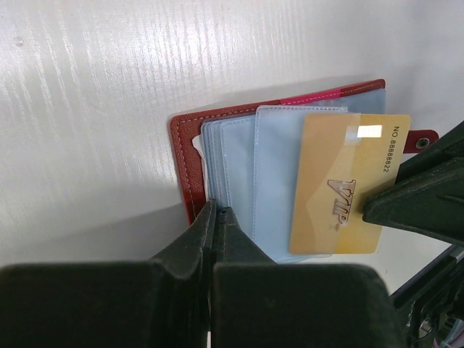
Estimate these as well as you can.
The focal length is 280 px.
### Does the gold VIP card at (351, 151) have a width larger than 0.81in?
Yes.

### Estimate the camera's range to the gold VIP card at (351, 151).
5.7in.

